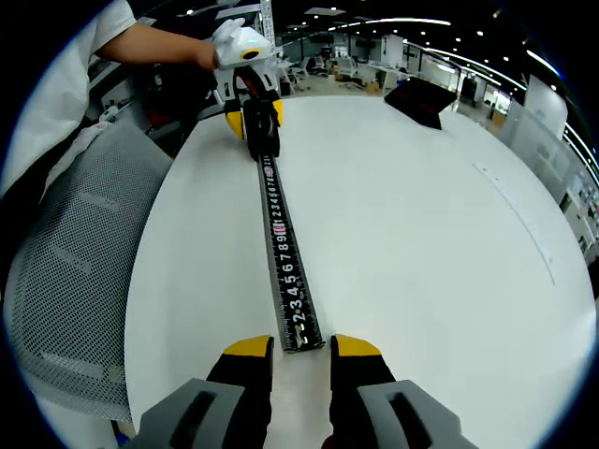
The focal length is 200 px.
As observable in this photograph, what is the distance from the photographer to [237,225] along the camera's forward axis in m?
0.198

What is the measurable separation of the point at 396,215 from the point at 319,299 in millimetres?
121

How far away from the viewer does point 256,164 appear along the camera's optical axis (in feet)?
0.887

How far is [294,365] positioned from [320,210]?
0.146 m

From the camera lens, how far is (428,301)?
5.36 inches

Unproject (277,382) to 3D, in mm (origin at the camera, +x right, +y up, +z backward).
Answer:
(-17, -99, -109)

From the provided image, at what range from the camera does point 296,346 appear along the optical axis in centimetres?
11.5

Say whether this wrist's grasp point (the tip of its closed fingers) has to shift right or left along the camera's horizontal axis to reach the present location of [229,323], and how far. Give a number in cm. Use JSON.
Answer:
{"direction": "left", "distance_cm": 6.0}

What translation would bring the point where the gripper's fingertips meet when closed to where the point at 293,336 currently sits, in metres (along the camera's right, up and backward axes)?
(-0.010, -0.003, 0.006)

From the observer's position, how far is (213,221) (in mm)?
206

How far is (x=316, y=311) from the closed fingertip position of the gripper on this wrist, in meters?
0.018

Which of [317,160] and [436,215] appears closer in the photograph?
[436,215]

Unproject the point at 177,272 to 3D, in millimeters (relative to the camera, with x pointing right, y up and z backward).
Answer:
(-123, -34, -164)

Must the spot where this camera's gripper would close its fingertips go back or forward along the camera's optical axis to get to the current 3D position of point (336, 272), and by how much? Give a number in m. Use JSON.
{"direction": "forward", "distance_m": 0.034}

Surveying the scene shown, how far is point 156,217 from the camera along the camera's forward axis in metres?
0.221

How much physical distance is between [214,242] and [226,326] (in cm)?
8.8

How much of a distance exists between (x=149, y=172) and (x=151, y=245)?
18.2 centimetres

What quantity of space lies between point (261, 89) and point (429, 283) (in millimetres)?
357

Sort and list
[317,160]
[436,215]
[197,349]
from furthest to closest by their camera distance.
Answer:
1. [317,160]
2. [436,215]
3. [197,349]

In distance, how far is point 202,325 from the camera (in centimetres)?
13.3

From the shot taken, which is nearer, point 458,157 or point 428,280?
point 428,280

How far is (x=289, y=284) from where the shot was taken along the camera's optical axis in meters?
0.147

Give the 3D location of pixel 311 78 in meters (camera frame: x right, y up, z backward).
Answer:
(0.209, 3.949, -3.725)

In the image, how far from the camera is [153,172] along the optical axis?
27.9 centimetres

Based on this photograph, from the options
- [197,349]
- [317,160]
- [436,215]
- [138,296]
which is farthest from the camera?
[317,160]

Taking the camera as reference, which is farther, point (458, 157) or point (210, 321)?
point (458, 157)

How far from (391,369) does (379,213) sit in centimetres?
14.9
